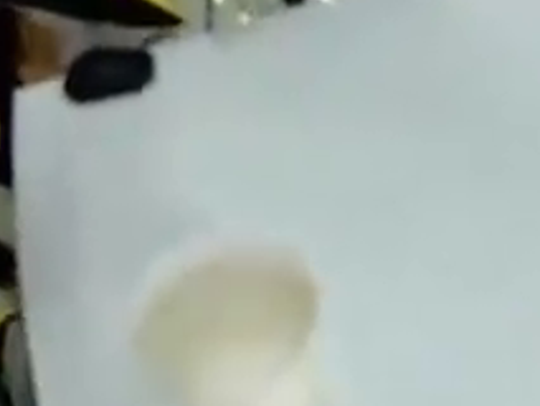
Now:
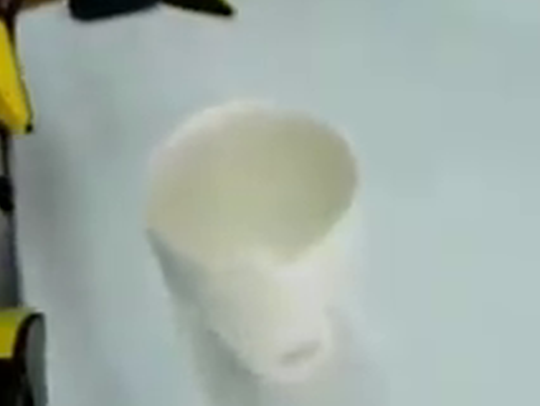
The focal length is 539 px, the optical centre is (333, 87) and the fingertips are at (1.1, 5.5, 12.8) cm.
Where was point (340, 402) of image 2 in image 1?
out of view
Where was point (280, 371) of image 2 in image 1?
out of view
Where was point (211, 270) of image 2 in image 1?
[200, 378]
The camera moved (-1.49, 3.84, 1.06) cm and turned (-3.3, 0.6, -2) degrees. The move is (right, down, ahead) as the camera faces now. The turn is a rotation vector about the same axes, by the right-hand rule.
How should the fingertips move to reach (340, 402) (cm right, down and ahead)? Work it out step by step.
Match in image 1: out of view, so can't triangulate
Depth by eye ≈ 20.6 cm
Right of the camera ≈ 0.3 cm
Down from the camera ≈ 13.7 cm
Offset = (right, down, depth) − fingertips = (0.3, 13.7, 20.6) − (1.1, 5.5, 12.8) = (-0.8, 8.2, 7.8) cm
Between the fingers? no
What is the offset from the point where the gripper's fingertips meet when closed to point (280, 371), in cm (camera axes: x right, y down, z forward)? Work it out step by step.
Match in image 1: out of view, so can't triangulate
Depth by eye ≈ 20.4 cm
Right of the camera ≈ -2.2 cm
Down from the camera ≈ 12.0 cm
Offset = (right, down, depth) − fingertips = (-2.2, 12.0, 20.4) − (1.1, 5.5, 12.8) = (-3.3, 6.5, 7.6) cm
Between the fingers? no
